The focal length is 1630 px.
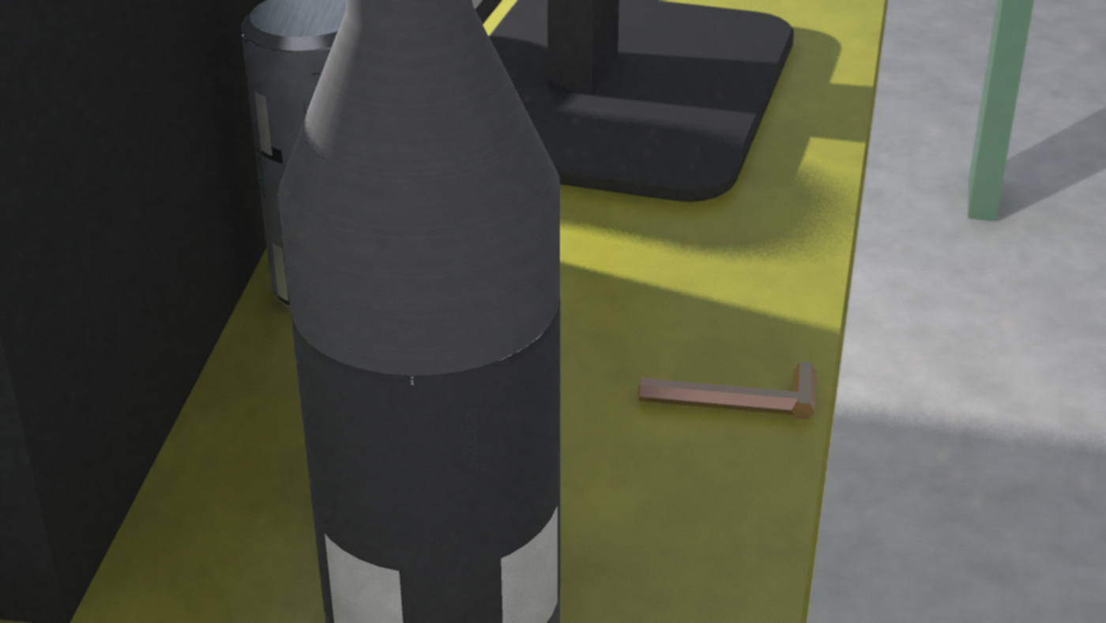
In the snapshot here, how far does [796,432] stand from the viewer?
651 millimetres

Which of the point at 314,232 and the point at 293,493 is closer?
the point at 314,232

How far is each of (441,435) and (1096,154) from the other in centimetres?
228.3

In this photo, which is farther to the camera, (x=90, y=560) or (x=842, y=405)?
(x=842, y=405)

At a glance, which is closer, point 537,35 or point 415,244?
point 415,244

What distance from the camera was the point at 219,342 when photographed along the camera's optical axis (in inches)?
27.74

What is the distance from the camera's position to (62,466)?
54.8 cm

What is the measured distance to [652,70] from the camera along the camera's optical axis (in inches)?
35.59

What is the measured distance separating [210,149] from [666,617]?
0.902 feet

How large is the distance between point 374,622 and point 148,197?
209 millimetres

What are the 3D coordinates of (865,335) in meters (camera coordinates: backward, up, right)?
(-2.126, -0.031, 0.407)

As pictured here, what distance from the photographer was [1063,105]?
2672 mm

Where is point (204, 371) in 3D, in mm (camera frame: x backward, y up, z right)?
(-687, -25, -147)

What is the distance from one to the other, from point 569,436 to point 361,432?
21.4 cm

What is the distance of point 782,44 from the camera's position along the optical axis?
932 mm

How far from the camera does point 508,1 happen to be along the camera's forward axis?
1009 millimetres

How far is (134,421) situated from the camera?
0.613 metres
